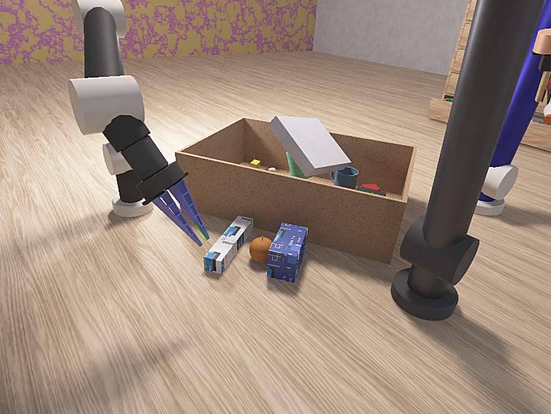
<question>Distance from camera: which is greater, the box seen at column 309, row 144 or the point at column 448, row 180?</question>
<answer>the box seen at column 309, row 144</answer>
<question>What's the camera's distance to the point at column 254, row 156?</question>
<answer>about 132.7 centimetres</answer>
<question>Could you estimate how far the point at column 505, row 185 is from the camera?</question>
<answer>about 105.6 centimetres</answer>
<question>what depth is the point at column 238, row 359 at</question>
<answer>about 61.0 centimetres</answer>
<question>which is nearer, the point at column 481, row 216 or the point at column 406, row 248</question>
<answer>the point at column 406, row 248</answer>
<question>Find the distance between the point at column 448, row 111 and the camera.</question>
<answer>about 191.1 centimetres</answer>
